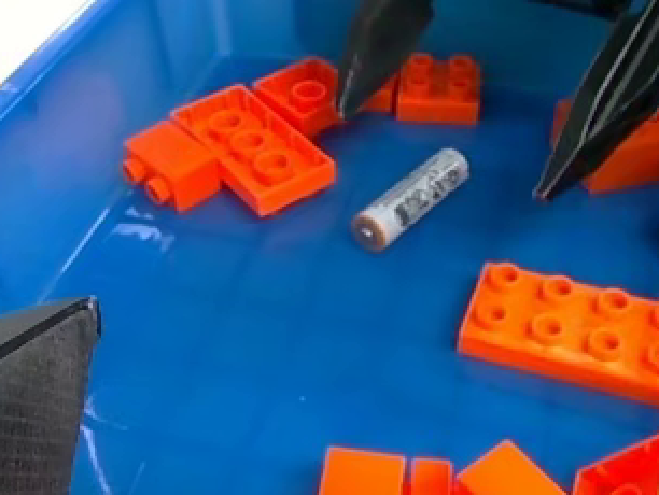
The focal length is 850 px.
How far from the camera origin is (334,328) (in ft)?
0.80

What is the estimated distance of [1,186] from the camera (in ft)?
0.75

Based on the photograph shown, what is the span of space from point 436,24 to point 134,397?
0.18 metres

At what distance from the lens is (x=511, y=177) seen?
11.37 inches

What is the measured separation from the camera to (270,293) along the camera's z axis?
254mm

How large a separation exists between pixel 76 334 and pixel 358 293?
0.538 feet

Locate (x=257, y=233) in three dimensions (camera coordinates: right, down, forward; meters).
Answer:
(-0.023, -0.004, 0.273)

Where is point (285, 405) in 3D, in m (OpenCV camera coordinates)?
(-0.012, 0.043, 0.225)

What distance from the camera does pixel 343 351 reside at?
0.24 metres

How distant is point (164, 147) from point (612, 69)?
0.14m

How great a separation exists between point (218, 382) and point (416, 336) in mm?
57

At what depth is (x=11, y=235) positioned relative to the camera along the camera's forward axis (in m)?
0.23

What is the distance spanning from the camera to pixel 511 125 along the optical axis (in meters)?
0.31

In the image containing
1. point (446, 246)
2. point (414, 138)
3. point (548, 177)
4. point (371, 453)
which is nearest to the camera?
point (371, 453)

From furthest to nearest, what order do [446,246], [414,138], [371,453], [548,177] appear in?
[414,138] > [446,246] > [548,177] > [371,453]

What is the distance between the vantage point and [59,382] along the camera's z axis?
0.287ft

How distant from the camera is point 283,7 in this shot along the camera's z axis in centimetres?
33.2

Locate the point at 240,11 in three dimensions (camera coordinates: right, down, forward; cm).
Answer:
(-3.5, -9.3, 33.7)

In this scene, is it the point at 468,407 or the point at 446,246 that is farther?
the point at 446,246

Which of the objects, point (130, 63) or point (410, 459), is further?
point (130, 63)

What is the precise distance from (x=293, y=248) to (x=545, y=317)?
0.268 ft

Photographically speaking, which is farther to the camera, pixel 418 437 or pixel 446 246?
pixel 446 246

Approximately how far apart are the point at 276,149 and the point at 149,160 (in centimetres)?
4.2
